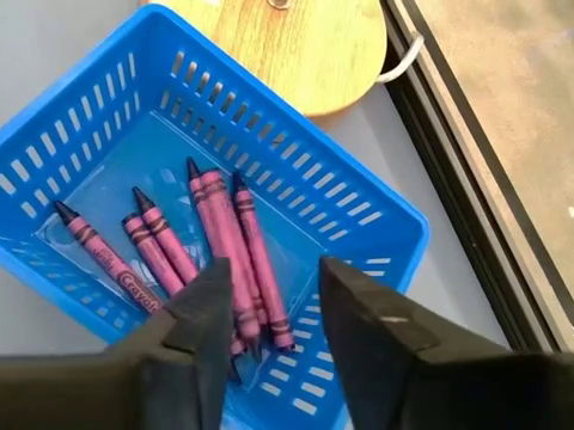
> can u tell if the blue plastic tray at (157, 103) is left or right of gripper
Left.
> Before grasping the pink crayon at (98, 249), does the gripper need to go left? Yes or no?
Yes.
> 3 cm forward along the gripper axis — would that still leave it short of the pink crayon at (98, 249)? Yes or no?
Yes.
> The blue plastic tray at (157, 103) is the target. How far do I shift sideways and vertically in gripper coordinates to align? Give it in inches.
Left 2.0 in, up 1.5 in.
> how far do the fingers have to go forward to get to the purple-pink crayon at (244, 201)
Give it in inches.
3.4 in.
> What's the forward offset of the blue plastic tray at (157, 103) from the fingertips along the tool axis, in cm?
10.8 cm.
